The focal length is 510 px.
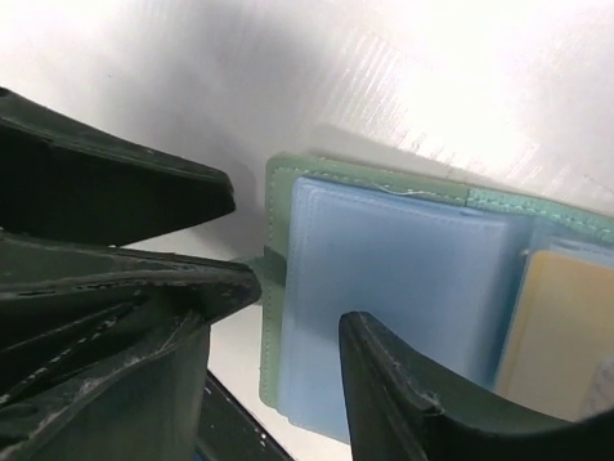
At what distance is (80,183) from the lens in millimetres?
148

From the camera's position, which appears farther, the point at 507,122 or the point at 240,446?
the point at 240,446

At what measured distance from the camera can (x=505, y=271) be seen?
13.9cm

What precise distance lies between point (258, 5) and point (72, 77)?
114 mm

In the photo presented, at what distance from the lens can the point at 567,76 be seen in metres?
0.122

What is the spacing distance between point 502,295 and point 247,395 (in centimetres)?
13.2

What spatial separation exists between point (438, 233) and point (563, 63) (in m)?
0.051

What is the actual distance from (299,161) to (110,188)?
6.1 centimetres

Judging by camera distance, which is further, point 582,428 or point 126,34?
point 126,34

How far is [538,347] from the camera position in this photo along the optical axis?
0.136 meters

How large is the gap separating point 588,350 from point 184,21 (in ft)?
0.541

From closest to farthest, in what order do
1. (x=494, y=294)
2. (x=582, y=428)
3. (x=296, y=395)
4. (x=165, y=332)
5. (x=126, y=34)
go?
(x=582, y=428) < (x=165, y=332) < (x=494, y=294) < (x=296, y=395) < (x=126, y=34)

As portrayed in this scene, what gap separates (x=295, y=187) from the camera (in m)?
0.165

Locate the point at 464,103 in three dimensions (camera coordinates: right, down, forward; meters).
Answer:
(0.041, -0.033, 0.137)

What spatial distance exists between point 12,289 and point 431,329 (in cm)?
11.2

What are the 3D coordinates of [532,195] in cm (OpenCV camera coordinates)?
(5.8, -0.9, 13.4)

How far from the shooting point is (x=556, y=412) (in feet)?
0.455

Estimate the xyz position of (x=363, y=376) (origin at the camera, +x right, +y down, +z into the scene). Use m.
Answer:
(0.012, 0.032, 0.110)

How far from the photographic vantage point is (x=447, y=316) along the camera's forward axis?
149mm

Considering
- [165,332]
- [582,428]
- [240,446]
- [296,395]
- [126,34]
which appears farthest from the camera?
[240,446]

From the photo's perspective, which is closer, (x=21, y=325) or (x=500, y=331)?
(x=21, y=325)

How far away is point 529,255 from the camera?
13.5 cm

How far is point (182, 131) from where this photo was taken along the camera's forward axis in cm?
19.9
